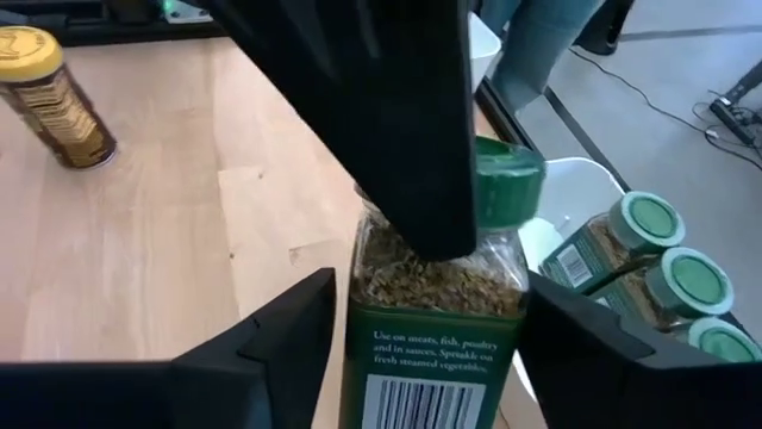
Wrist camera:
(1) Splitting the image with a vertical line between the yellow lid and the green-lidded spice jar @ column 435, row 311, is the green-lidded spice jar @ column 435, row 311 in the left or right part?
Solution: right
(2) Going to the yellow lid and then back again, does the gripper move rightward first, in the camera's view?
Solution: no
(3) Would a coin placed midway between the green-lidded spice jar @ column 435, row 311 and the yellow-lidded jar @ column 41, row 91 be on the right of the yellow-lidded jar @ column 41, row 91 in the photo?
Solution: yes
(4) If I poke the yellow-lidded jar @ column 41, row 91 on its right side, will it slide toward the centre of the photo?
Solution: no
